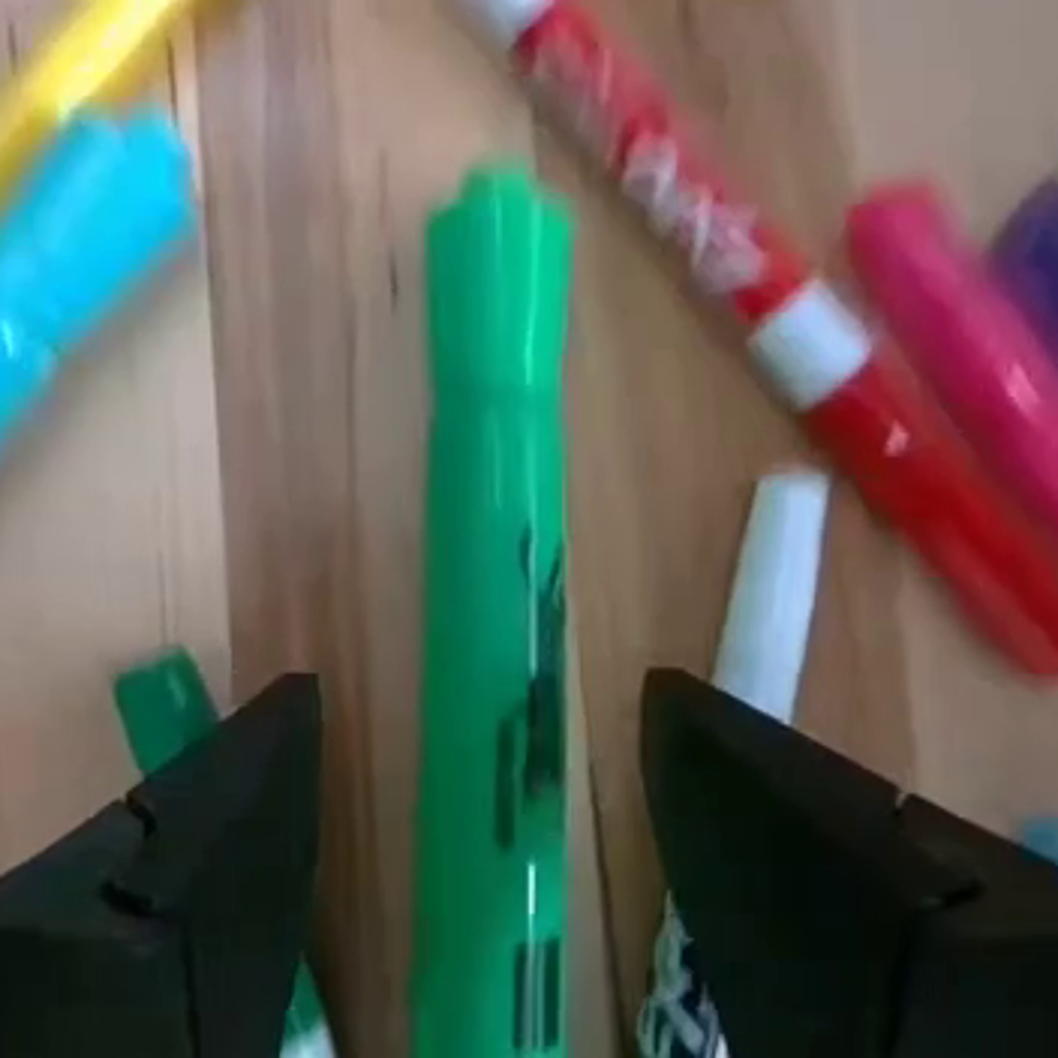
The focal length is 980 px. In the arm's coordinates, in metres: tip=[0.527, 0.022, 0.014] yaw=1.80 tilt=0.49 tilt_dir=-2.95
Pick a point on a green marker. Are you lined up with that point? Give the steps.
Green marker: at (491, 831)
Where the gripper would land: (493, 708)
Error right in the picture ≈ -0.001 m
Error up in the picture ≈ -0.013 m
Picture right, in the arm's axes = (cos(yaw), sin(yaw)) = (cos(1.80), sin(1.80)) = (-0.227, 0.974)
Picture up, in the arm's axes = (-sin(yaw), cos(yaw)) = (-0.974, -0.227)
Move = error right × picture right + error up × picture up = -0.001 × (-0.227, 0.974) + (-0.013) × (-0.974, -0.227) = (0.013, 0.002) m
Goal = tip + move = (0.527, 0.022) + (0.013, 0.002) = (0.540, 0.024) m
Distance to move = √(0.013² + 0.002²) = 0.013 m
Lined up (within 0.02 m)? 0.013 < 0.02, so yes
